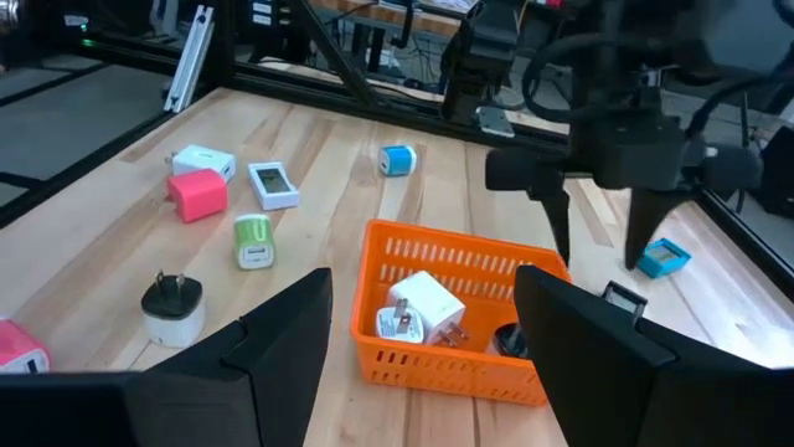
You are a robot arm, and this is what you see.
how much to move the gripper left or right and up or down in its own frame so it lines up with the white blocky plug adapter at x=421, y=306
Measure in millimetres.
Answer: The sideways and vertical offset from the gripper's axis to the white blocky plug adapter at x=421, y=306 is 8 millimetres to the right and 102 millimetres down.
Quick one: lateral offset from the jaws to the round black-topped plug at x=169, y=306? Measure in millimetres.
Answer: To be in line with the round black-topped plug at x=169, y=306, the fingertips should slide 145 millimetres to the left.
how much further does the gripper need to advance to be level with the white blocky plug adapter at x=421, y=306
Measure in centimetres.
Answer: Projected onto the approach axis, the distance from the fingertips to the white blocky plug adapter at x=421, y=306 comes to 15.0 centimetres.
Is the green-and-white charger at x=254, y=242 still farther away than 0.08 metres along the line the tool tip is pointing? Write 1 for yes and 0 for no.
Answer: 1
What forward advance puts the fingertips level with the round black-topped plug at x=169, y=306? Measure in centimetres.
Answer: The along-axis distance from the fingertips to the round black-topped plug at x=169, y=306 works out to 11.0 centimetres.
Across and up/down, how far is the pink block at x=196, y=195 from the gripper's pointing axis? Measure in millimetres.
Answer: To line the gripper up with the pink block at x=196, y=195 in its own frame, it should move 178 millimetres to the left and 45 millimetres down.
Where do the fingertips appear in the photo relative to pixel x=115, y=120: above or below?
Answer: The fingertips appear below pixel x=115, y=120 in the photo.
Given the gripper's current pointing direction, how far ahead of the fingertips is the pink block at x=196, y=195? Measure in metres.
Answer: In the pointing direction, the distance still to close between the jaws and the pink block at x=196, y=195 is 0.228 metres.
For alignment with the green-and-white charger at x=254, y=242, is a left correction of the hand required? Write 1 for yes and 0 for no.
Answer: 1
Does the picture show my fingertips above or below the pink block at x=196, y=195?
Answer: The fingertips appear below the pink block at x=196, y=195 in the picture.
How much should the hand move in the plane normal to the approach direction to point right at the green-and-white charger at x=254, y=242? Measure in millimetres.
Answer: The in-plane displacement from the gripper axis to the green-and-white charger at x=254, y=242 amounts to 118 millimetres to the left and 70 millimetres down.
